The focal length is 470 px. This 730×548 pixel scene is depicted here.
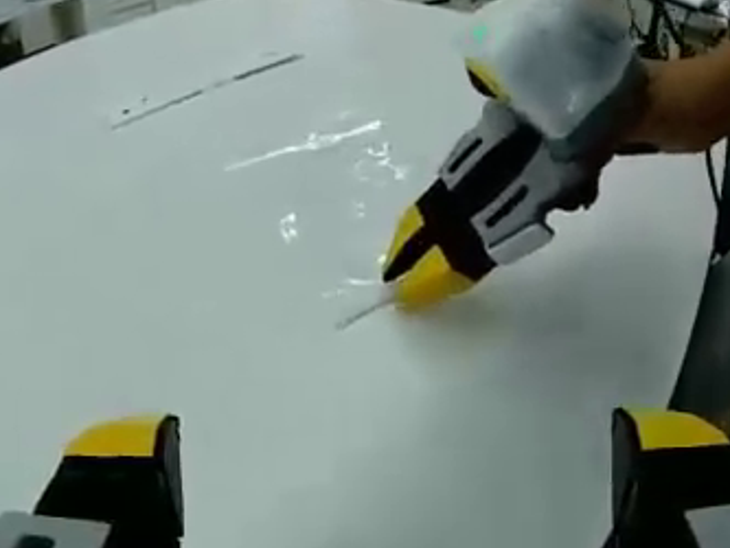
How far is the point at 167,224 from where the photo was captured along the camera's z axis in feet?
1.109

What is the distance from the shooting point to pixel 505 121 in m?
0.239

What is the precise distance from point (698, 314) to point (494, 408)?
0.186 meters

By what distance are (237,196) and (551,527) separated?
32.1cm

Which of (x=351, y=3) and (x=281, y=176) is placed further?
(x=351, y=3)

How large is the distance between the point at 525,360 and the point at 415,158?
223 mm

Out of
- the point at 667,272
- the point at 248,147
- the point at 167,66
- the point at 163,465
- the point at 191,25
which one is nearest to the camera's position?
the point at 163,465

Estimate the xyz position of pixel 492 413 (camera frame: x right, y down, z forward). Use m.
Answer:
(0.065, 0.074, 0.229)

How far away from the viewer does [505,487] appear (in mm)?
198

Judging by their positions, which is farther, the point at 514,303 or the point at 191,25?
the point at 191,25

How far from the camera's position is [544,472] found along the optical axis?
202 millimetres

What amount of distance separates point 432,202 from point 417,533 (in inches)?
7.10

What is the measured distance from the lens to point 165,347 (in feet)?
0.844

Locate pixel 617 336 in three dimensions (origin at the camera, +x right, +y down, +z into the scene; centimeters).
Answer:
(15.6, 4.4, 25.9)

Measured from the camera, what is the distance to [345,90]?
52.2cm

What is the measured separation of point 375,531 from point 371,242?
19.7cm

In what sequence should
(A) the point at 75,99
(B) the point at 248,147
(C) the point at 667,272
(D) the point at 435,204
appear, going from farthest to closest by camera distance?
(A) the point at 75,99 → (B) the point at 248,147 → (C) the point at 667,272 → (D) the point at 435,204

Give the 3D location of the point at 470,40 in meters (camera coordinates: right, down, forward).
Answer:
(0.046, -0.102, 0.182)

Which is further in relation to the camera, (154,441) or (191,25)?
(191,25)

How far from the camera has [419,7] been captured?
2.918ft

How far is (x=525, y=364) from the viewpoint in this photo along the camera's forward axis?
0.818 ft

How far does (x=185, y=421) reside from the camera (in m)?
0.223
